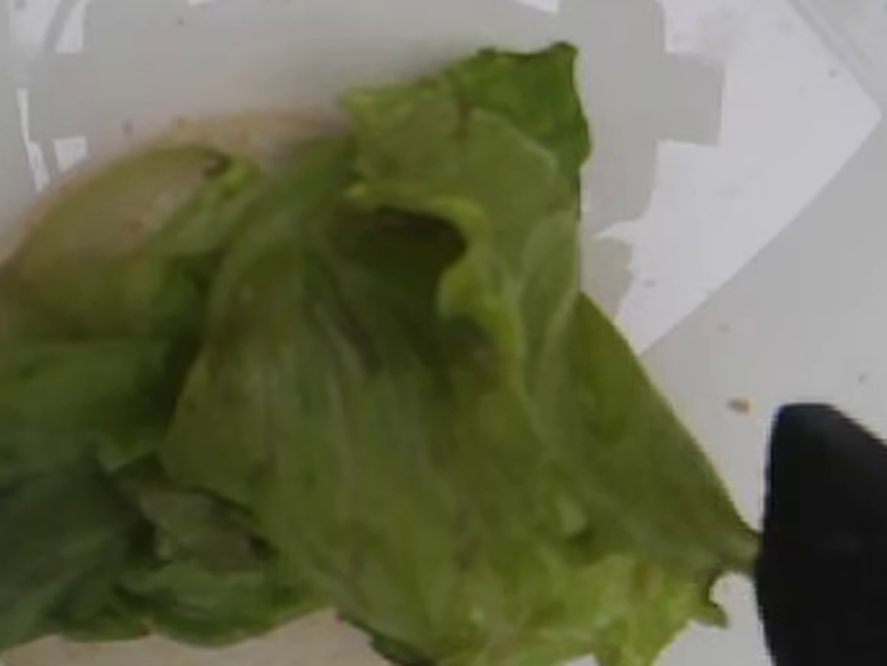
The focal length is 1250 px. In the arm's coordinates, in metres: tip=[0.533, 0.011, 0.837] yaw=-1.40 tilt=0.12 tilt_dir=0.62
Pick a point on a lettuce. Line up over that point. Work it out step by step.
Lettuce: pixel (346, 375)
Spot straight below the gripper: (358, 411)
Offset right in the picture ~ -0.001 m
Offset up in the picture ~ 0.003 m
Picture right, in the arm's axes = (cos(yaw), sin(yaw)) = (cos(-1.40), sin(-1.40)) = (0.170, -0.985)
Picture up, in the arm's axes = (-sin(yaw), cos(yaw)) = (0.985, 0.170)
Move = offset right * picture right + offset up * picture up = -0.001 * (0.170, -0.985) + 0.003 * (0.985, 0.170) = (0.003, 0.001) m
Target = tip + move = (0.533, 0.011) + (0.003, 0.001) = (0.536, 0.012) m
Distance to move = sqrt(0.003**2 + 0.001**2) = 0.003 m
Lined up already (within 0.02 m)? 0.003 < 0.02, so yes
